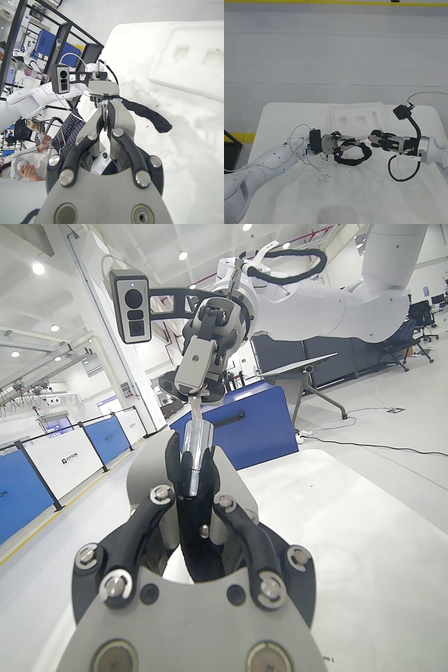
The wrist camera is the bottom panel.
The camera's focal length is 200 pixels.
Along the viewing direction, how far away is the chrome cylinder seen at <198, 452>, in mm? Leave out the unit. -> 122
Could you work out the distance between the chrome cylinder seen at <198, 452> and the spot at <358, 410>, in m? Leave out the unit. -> 2.977
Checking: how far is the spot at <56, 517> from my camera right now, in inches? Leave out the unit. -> 98.8
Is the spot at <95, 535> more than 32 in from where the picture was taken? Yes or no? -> Yes.
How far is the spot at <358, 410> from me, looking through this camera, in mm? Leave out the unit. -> 2586
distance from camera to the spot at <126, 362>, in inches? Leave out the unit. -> 218.6
